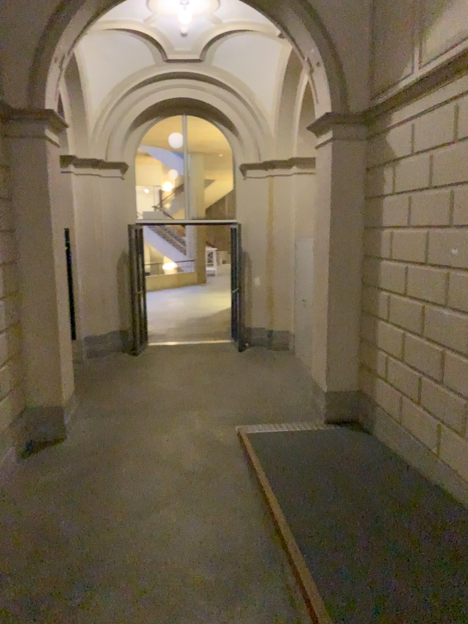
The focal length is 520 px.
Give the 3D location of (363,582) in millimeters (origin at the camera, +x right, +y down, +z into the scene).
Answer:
(660, 1407, 2637)

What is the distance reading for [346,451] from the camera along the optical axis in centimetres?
462

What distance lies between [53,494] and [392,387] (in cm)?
295

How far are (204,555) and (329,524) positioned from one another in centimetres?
81

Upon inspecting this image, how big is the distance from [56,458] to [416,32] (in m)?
4.58

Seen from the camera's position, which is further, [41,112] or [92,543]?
[41,112]

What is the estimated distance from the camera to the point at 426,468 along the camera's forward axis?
3928 mm

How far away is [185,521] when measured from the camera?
12.0 feet

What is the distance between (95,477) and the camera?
428 centimetres

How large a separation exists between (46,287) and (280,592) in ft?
11.0

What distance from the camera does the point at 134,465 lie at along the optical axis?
4504mm

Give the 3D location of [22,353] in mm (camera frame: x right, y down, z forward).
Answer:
(-1949, 446, 4801)

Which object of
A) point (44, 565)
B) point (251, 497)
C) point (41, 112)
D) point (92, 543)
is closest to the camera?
point (44, 565)

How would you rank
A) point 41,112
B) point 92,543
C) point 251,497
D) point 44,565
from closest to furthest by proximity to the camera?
1. point 44,565
2. point 92,543
3. point 251,497
4. point 41,112

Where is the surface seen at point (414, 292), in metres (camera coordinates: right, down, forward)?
(1.43, -0.10, 4.09)

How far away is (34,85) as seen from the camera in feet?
15.0

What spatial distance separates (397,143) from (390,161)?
0.65ft

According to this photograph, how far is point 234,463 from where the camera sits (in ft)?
15.0

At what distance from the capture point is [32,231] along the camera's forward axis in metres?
4.80

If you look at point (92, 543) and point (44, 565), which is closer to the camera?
point (44, 565)

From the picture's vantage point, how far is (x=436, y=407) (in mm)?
3777

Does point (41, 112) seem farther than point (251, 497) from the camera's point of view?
Yes

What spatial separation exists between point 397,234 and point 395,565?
2.64 metres
